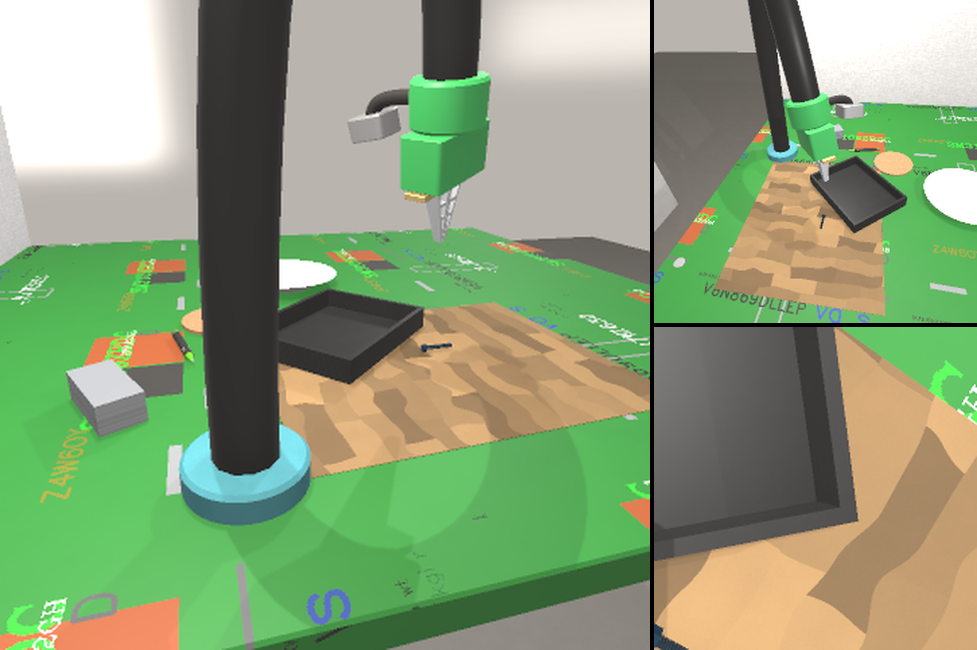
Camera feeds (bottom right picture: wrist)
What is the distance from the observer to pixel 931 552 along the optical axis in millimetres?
252

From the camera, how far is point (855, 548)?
0.794 ft

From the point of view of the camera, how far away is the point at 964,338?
25.1cm

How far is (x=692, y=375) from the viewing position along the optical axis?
0.21 metres

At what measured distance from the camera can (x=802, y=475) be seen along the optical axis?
9.06 inches
